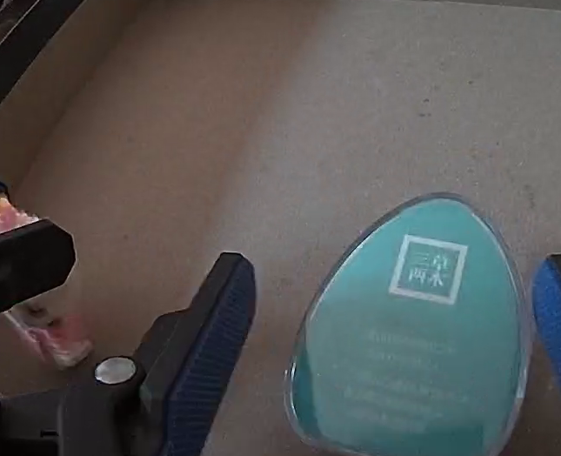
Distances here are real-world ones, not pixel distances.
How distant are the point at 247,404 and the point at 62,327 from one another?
2.49 inches

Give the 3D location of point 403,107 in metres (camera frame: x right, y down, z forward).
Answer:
(0.047, -0.047, 0.201)

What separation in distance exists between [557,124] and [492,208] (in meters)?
0.046

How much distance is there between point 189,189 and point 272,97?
54 mm

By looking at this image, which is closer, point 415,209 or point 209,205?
point 415,209

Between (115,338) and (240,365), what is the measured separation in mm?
48

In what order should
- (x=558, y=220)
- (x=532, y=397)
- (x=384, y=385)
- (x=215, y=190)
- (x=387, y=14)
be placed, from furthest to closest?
(x=387, y=14), (x=215, y=190), (x=558, y=220), (x=532, y=397), (x=384, y=385)

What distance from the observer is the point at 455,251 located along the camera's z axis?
0.121 meters

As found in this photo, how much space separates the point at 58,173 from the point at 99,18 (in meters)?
0.091

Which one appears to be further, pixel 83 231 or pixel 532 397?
pixel 83 231

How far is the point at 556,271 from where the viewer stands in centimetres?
9.9

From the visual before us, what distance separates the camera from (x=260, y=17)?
0.256 m

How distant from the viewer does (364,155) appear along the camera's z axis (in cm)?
19.3

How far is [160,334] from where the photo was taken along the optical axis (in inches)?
3.78

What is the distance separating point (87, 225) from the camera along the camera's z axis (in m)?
0.210

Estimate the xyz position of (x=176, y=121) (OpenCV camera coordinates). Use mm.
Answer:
(-47, -45, 230)

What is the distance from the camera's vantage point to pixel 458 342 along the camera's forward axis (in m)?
0.111

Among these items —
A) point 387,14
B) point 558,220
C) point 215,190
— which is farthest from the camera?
point 387,14

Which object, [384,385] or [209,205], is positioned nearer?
[384,385]

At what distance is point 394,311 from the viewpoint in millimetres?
118

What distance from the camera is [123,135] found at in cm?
23.3

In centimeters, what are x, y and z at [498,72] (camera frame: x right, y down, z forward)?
(8.7, -6.2, 19.7)

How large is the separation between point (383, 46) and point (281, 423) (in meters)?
0.161
